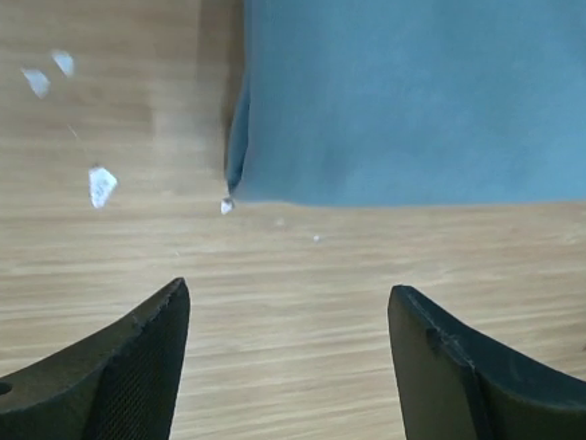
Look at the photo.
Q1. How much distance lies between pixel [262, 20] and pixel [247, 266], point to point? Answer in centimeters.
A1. around 11 cm

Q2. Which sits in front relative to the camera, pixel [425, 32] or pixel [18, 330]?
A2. pixel [425, 32]

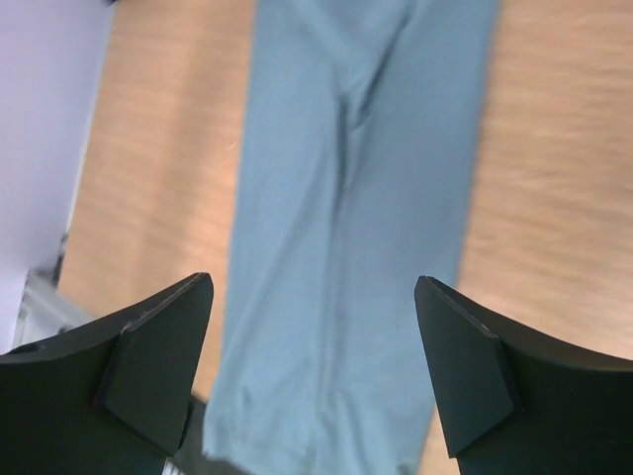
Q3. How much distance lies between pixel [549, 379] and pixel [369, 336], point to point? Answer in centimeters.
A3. around 31 cm

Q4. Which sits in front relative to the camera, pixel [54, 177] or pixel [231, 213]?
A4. pixel [231, 213]

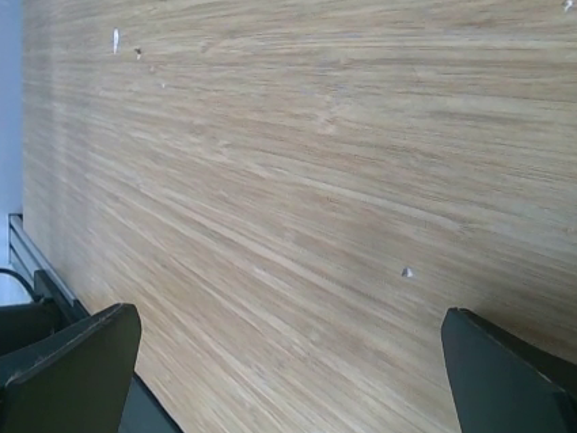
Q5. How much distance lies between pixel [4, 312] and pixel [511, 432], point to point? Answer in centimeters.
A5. around 48 cm

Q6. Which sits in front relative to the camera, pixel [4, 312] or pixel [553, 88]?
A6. pixel [553, 88]

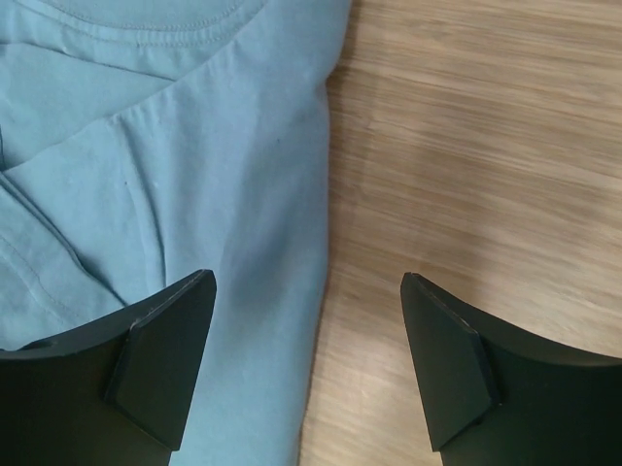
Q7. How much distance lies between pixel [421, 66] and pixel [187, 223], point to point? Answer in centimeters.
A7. around 12 cm

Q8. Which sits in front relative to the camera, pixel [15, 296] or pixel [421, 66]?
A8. pixel [421, 66]

